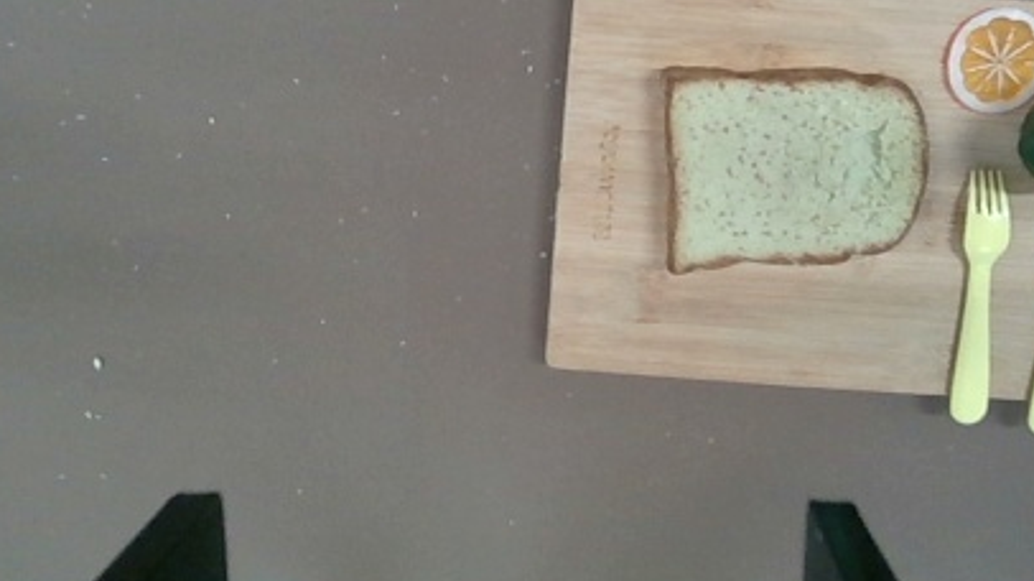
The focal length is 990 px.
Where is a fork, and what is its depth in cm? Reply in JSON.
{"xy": [986, 225], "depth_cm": 55.1}
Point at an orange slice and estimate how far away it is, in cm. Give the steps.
Pixel: (999, 57)
Endpoints: (998, 8), (998, 110)
Size in pixels = 110 − 8 = 102 px
Physical size ≈ 5.6 cm
Distance = focal length × physical size ÷ size in pixels = 990 × 5.6 ÷ 102 = 54.4 cm
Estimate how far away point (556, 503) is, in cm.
62.7
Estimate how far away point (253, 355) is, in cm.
59.8
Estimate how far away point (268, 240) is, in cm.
57.8
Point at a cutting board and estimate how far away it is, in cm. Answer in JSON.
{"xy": [864, 324], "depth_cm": 58.0}
